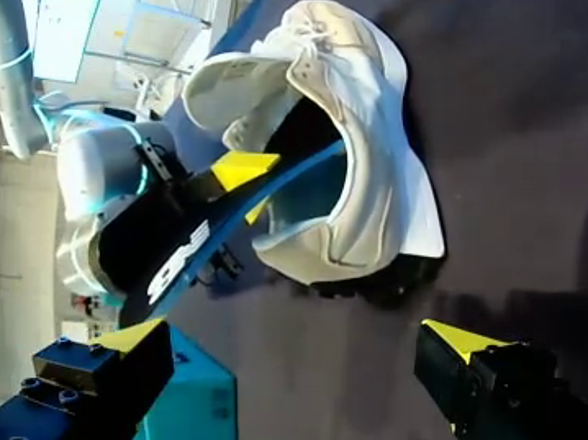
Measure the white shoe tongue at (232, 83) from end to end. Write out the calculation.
Real span ≈ 7.0 cm
Edge pixels: (187, 114), (272, 57)
Apparent span = √((272 - 187)² + (114 - 57)²) = 102 px
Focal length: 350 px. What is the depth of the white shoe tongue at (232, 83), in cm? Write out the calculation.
Depth = focal length × real span / apparent span = 350 × 7.0 / 102 = 24.0 cm
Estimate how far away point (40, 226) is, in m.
5.412
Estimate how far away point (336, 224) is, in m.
0.195
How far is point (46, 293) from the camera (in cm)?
534.7
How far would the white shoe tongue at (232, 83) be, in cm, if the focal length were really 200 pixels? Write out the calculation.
Depth = focal length × real span / apparent span = 200 × 7.0 / 102 = 13.7 cm
